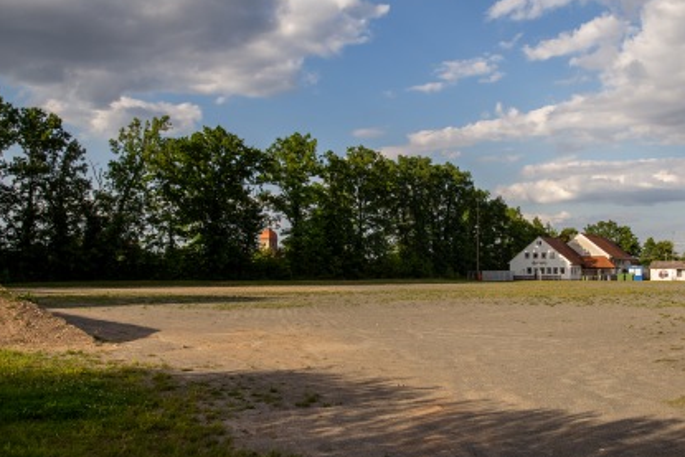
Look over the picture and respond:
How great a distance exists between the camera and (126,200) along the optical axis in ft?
199

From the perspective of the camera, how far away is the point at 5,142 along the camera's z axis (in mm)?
53512

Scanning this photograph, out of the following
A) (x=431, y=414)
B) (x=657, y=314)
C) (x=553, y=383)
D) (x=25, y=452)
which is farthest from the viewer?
(x=657, y=314)

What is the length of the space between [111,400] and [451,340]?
979 cm

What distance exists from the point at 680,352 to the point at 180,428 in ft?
37.7

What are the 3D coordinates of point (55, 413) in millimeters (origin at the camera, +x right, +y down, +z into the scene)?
(-3578, 2319, 7881)

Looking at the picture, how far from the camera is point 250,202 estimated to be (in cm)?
6688

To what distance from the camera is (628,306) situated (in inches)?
1143

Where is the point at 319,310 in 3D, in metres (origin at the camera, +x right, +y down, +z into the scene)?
(-0.97, 3.57, 26.28)

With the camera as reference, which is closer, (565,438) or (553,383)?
(565,438)

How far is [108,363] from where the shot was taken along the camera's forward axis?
12397 mm

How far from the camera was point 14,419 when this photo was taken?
7669 millimetres

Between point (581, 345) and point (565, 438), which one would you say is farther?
point (581, 345)

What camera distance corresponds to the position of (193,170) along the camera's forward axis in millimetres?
62961

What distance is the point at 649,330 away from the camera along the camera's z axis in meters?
17.9

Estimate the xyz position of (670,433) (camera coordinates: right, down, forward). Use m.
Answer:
(4.10, 2.56, 7.26)

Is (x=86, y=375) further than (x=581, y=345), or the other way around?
(x=581, y=345)

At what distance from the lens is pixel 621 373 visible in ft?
36.5

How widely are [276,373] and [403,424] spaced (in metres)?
4.28

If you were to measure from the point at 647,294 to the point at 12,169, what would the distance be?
5225cm

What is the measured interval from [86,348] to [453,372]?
28.3ft

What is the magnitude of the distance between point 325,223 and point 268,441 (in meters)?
65.2

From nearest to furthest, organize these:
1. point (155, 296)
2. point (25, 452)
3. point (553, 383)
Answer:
point (25, 452)
point (553, 383)
point (155, 296)
